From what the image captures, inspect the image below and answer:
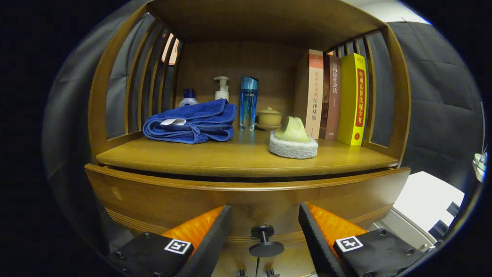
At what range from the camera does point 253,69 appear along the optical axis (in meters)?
0.485

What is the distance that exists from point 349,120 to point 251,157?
11.07 inches

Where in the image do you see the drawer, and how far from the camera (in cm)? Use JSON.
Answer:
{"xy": [248, 197], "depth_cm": 13.1}

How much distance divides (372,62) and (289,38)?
30.2cm

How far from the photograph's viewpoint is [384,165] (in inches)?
7.26

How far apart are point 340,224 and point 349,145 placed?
0.930 ft

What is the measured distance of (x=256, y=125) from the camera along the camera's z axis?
475mm

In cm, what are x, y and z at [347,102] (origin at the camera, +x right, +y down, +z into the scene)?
(25.4, -11.2, 31.9)

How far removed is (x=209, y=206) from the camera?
13.2 cm

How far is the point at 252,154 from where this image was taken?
228 mm

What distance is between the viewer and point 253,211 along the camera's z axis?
5.23 inches

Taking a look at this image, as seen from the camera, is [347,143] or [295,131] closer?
[295,131]

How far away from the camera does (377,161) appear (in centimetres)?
19.2

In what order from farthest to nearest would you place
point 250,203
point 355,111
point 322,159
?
point 355,111 → point 322,159 → point 250,203

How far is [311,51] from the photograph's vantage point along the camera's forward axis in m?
0.322

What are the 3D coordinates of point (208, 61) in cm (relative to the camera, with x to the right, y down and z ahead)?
(-14.1, -31.2, 47.2)

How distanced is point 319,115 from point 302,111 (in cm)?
5.5

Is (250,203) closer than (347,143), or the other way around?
(250,203)
